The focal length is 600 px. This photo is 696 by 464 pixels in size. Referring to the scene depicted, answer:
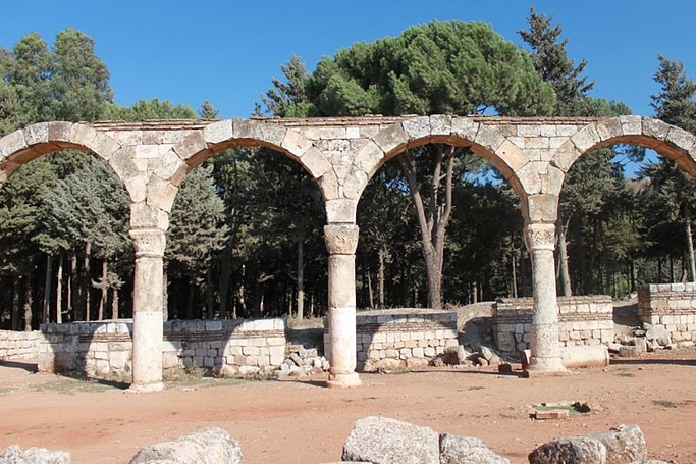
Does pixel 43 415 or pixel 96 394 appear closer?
pixel 43 415

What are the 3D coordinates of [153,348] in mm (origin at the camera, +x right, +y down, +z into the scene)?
(-3865, 2308, 12029)

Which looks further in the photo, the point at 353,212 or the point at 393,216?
the point at 393,216

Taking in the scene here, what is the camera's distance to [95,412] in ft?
32.5

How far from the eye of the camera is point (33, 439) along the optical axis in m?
7.96

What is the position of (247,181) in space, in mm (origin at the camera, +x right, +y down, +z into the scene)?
(-5133, -2596, 30794)

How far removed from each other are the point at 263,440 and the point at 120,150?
7567 mm

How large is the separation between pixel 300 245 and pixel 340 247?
15648 mm

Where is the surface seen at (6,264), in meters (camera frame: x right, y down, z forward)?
(-15.71, 1.50, 27.97)

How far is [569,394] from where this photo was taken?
32.8 ft

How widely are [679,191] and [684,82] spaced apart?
226 inches

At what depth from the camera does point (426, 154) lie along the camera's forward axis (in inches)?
1067

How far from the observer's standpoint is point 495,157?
1254 centimetres

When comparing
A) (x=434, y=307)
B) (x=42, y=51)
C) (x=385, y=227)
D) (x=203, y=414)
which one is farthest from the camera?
(x=42, y=51)

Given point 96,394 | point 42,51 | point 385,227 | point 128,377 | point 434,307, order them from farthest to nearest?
1. point 42,51
2. point 385,227
3. point 434,307
4. point 128,377
5. point 96,394

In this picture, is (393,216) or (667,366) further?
(393,216)

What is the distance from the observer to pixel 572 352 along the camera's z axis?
13049mm

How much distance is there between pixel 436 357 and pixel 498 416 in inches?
289

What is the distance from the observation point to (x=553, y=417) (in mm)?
8076

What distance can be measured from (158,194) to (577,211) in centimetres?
2471

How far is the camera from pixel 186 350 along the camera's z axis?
1508 cm

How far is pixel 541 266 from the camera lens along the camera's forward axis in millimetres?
12378

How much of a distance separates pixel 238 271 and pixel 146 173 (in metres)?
22.4
